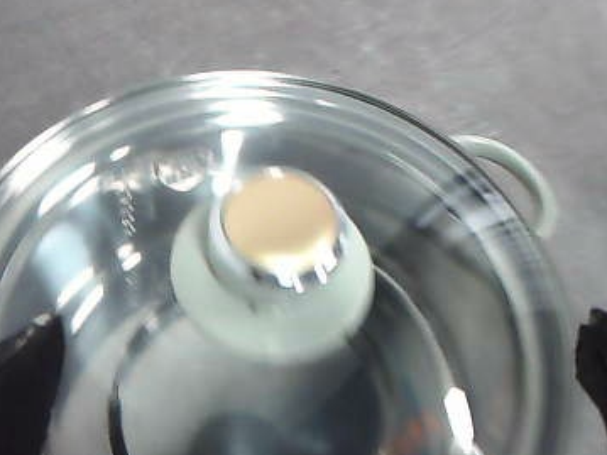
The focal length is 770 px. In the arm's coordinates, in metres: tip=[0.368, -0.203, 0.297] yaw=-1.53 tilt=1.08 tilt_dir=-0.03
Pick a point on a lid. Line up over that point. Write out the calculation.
Lid: at (389, 398)
Where the gripper would land: below the picture
Gap right in the picture ≈ 0.059 m
Gap up in the picture ≈ 0.101 m
Picture right, in the arm's axes = (cos(yaw), sin(yaw)) = (cos(-1.53), sin(-1.53)) = (0.041, -0.999)
Picture up, in the arm's axes = (-sin(yaw), cos(yaw)) = (0.999, 0.041)
Move = gap right * picture right + gap up * picture up = 0.059 * (0.041, -0.999) + 0.101 * (0.999, 0.041) = (0.103, -0.055) m
New position = tip + move = (0.368, -0.203) + (0.103, -0.055) = (0.471, -0.258) m
Distance to move = sqrt(0.103^2 + (-0.055)^2) = 0.117 m
Lined up before the move (within 0.02 m)? 0.117 >= 0.02, so no
